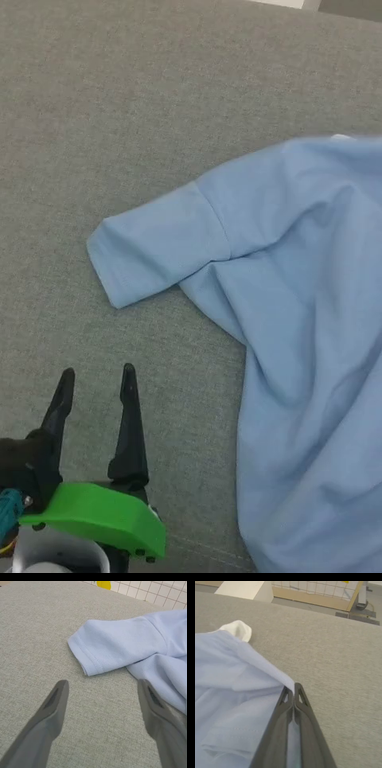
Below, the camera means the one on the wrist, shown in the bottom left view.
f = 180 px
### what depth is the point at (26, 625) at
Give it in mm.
Its depth is about 264 mm.

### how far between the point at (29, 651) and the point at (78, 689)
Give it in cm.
Best guess: 8.4 cm.

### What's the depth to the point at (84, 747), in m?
Looks like 0.160 m.

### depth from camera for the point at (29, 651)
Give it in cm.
Looks like 22.6 cm.

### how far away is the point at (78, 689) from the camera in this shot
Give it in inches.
Approximately 7.7 in.

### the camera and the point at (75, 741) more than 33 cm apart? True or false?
false

